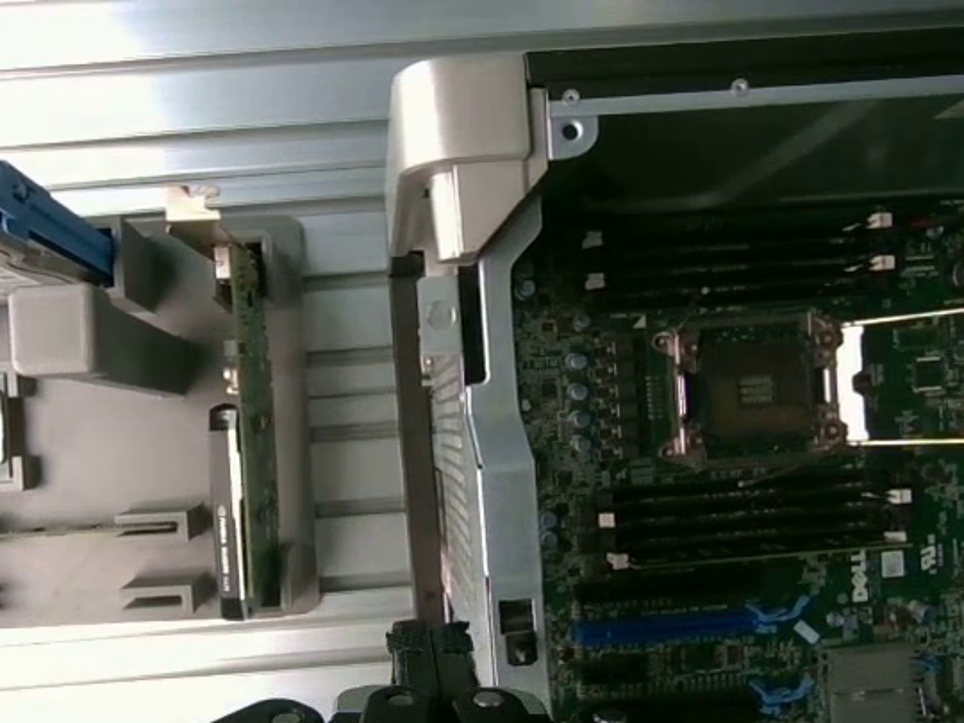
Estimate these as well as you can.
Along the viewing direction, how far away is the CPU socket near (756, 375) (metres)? 0.354 m
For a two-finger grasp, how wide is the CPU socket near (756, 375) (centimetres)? 8.3 cm
